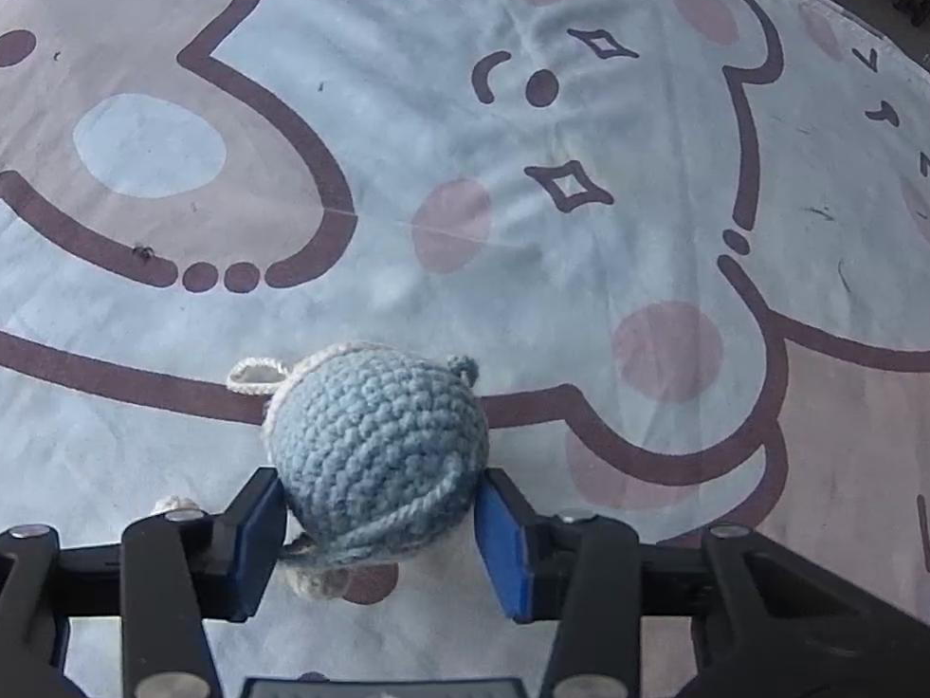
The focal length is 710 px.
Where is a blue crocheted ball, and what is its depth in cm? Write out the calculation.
Pixel: (374, 435)
Edges: (362, 345), (396, 556)
Size in the image = √((396 - 362)² + (556 - 345)²) = 214 px
Real size ≈ 4.6 cm
Depth = focal length · real size / size in the image = 710 · 4.6 / 214 = 15.3 cm
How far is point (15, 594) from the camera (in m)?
0.07
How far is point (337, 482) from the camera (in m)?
0.14
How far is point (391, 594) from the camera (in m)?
0.20
